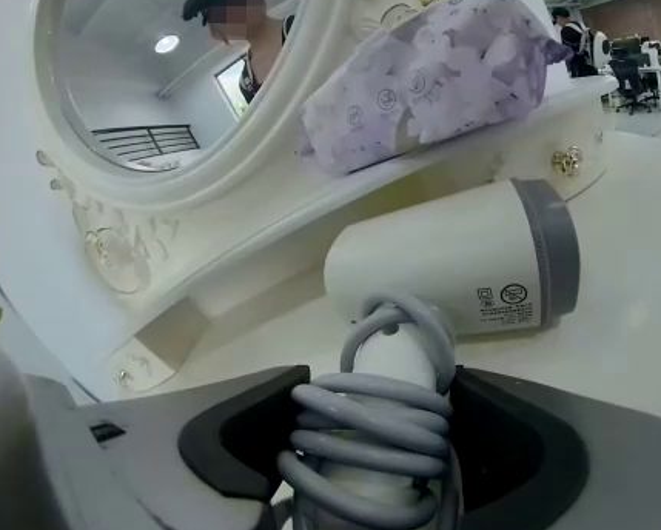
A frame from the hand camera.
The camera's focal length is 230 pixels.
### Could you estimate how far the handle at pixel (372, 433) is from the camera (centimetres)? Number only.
6.0

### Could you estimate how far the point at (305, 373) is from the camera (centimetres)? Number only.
8.9

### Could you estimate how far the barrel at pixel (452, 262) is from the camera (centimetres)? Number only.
8.1

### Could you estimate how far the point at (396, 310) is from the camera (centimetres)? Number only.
8.9

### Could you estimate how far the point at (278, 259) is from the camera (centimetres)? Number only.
29.6

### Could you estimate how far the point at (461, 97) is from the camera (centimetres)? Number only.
7.9

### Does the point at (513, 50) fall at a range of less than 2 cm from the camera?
No

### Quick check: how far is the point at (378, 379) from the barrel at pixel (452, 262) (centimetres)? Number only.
5.0

